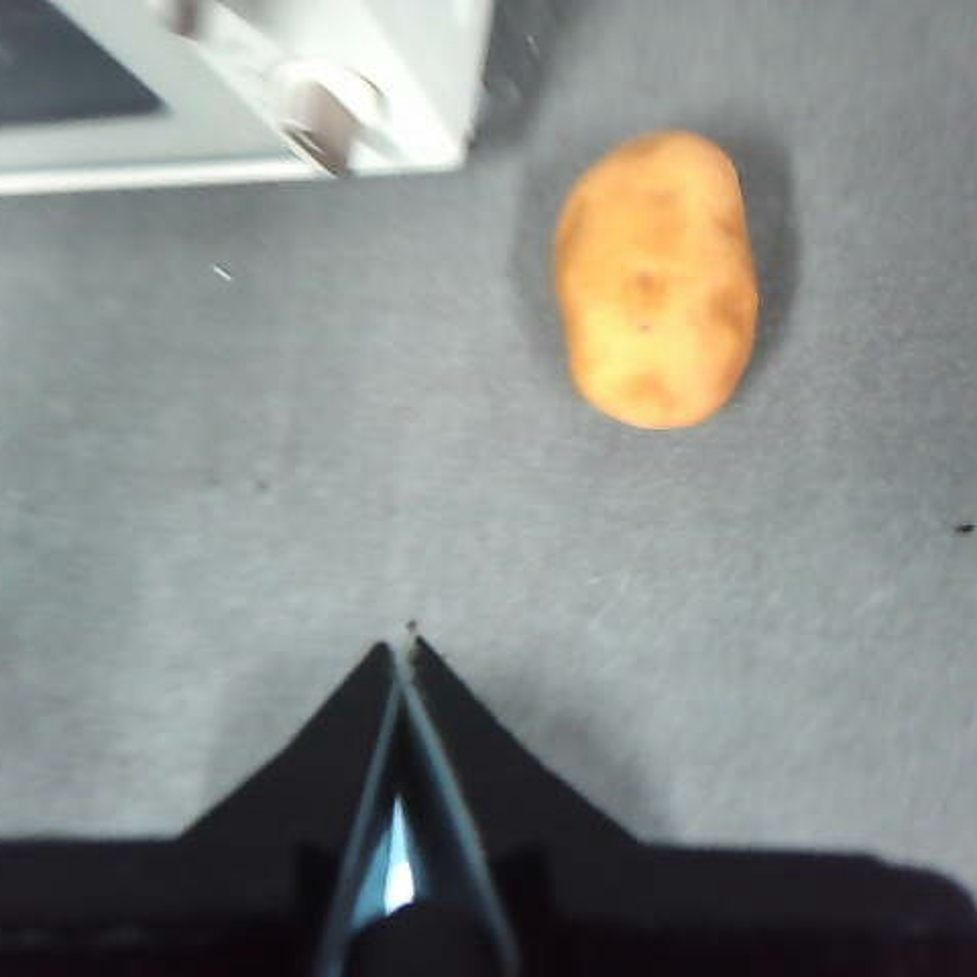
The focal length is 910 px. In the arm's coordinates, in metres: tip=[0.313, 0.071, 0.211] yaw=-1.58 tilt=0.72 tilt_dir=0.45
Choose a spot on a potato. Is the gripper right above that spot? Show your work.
Potato: pixel (658, 290)
Going straight down, the gripper lands at: (611, 703)
Offset right in the picture: about 0.028 m
Offset up in the picture: about 0.118 m
Picture right, in the arm's axes = (cos(yaw), sin(yaw)) = (cos(-1.58), sin(-1.58)) = (-0.009, -1.000)
Picture up, in the arm's axes = (-sin(yaw), cos(yaw)) = (1.000, -0.009)
Move = offset right * picture right + offset up * picture up = 0.028 * (-0.009, -1.000) + 0.118 * (1.000, -0.009) = (0.118, -0.029) m
Target = tip + move = (0.313, 0.071) + (0.118, -0.029) = (0.431, 0.042) m
Distance to move = sqrt(0.118^2 + (-0.029)^2) = 0.122 m
Lined up (within 0.02 m)? 0.122 >= 0.02, so no
